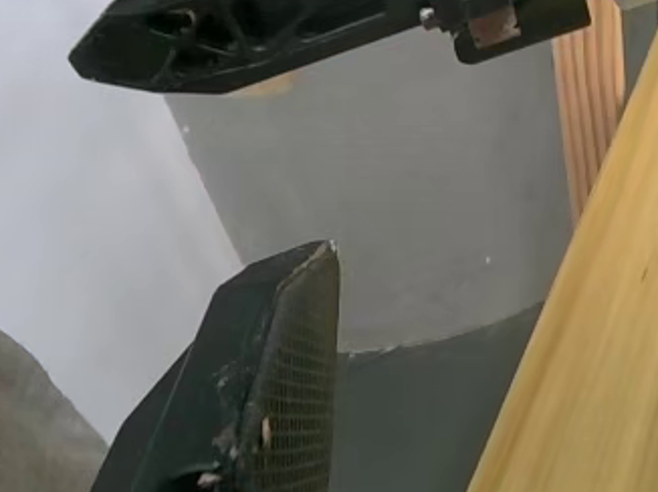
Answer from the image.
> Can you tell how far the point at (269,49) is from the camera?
15.3 centimetres
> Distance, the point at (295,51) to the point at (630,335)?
27.0 centimetres
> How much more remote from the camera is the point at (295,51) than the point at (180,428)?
8.3 centimetres
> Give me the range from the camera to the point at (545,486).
32.2 centimetres
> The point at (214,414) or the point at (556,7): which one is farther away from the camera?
The point at (556,7)
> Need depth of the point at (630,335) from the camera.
36.4 centimetres
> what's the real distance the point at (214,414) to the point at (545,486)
28.4 centimetres
